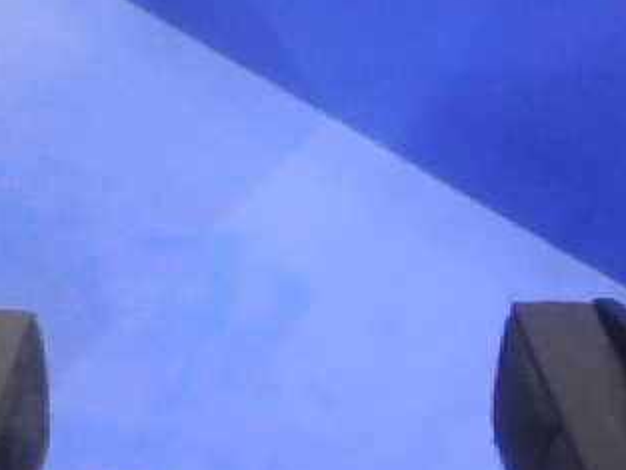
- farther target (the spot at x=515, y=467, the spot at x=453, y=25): the spot at x=453, y=25
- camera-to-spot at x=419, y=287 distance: 19 inches
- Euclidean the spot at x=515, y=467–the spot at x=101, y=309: 14 inches
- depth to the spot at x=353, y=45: 19 inches
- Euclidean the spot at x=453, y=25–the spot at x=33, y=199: 9 inches
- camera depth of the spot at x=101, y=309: 18 inches
